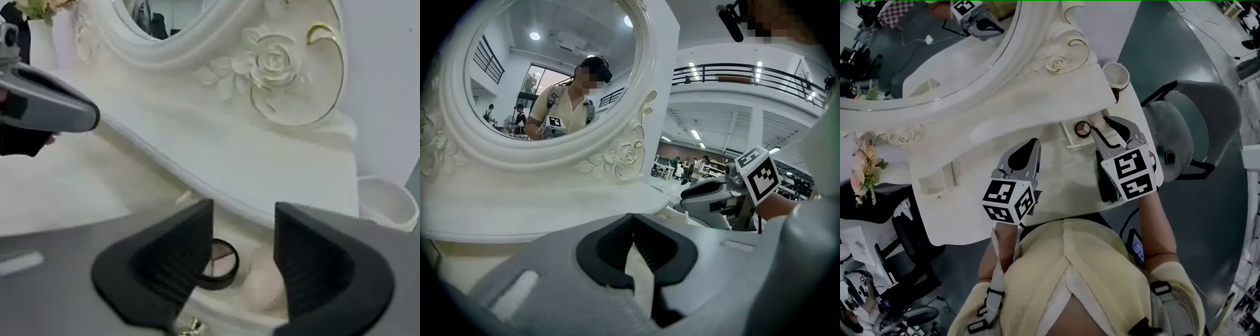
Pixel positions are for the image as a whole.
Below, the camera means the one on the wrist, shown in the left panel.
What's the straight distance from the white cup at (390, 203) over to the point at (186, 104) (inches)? 13
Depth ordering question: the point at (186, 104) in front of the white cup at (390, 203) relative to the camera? no
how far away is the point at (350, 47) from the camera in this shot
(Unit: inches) 7
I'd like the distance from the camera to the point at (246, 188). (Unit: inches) 7
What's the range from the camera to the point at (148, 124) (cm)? 28
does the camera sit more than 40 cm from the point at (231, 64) no
